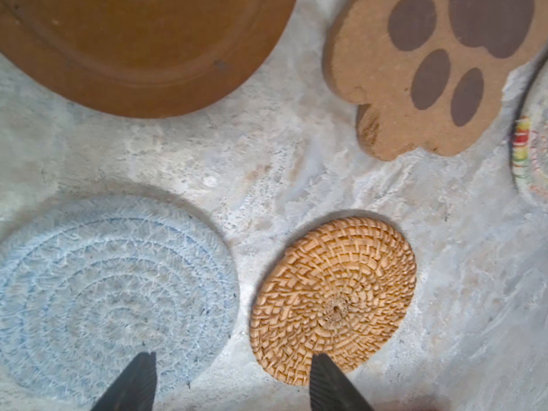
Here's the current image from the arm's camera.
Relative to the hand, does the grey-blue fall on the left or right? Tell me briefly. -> Going by the photo, left.
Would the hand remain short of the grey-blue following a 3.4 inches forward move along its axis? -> Nope
